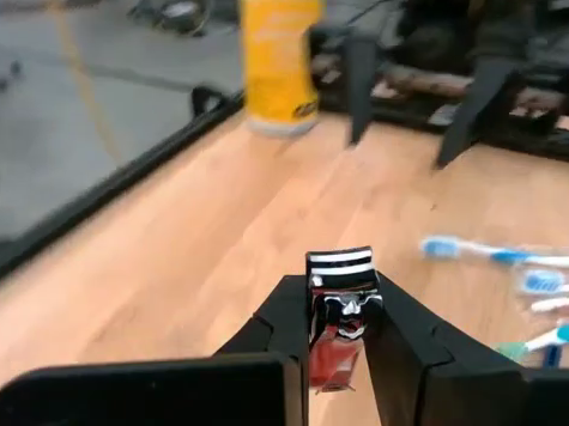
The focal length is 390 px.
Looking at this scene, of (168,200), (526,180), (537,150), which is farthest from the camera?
(537,150)

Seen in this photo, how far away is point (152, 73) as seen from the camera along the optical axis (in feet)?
10.615

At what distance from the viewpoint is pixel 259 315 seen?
0.077 metres

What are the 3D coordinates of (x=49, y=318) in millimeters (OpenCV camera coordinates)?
(-190, 86, 318)

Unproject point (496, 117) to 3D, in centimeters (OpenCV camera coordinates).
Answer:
(13.7, -6.1, 24.4)

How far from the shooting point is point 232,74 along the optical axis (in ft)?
10.643

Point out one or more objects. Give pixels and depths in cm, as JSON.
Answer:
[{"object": "small silver tube", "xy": [341, 310], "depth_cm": 8.5}]

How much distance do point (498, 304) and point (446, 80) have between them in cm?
20.1

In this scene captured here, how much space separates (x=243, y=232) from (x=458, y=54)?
0.253m

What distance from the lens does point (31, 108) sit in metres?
2.677

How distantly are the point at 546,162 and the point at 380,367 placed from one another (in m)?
0.571

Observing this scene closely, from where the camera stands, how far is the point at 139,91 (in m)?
2.936

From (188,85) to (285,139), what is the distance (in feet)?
8.937

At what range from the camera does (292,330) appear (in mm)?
70

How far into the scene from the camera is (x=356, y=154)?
534 millimetres

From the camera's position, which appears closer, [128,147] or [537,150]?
[537,150]

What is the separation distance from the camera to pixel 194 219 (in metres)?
0.422
